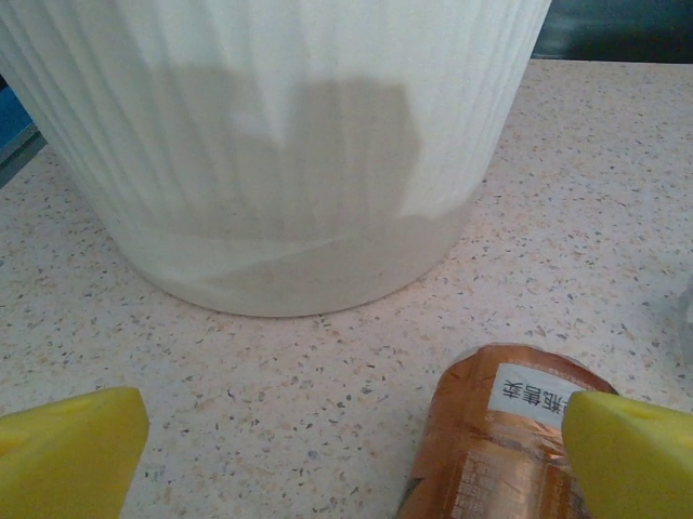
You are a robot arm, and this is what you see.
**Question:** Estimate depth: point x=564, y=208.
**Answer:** approx. 254 millimetres

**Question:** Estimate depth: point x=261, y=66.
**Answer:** approx. 102 millimetres

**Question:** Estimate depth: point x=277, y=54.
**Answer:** approx. 100 millimetres

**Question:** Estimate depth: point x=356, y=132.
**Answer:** approx. 122 millimetres

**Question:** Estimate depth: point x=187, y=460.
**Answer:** approx. 154 millimetres

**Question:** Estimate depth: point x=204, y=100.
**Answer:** approx. 109 millimetres

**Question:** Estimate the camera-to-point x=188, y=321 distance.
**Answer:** approx. 196 millimetres

